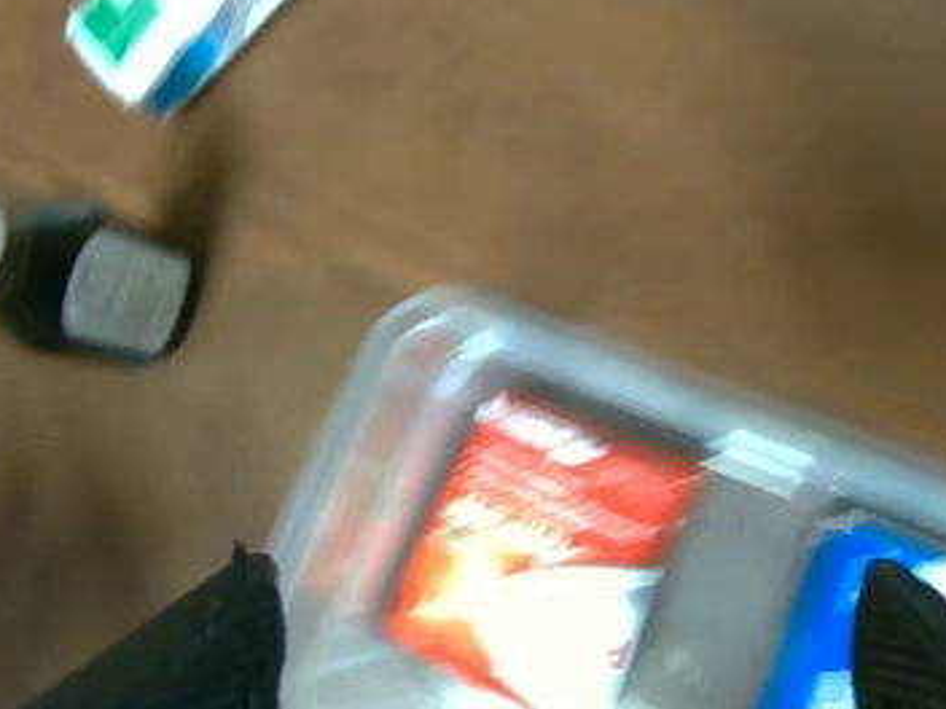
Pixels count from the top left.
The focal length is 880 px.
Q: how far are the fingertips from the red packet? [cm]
17.1 cm
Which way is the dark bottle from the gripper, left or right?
Left
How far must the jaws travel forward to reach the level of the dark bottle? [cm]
18.7 cm
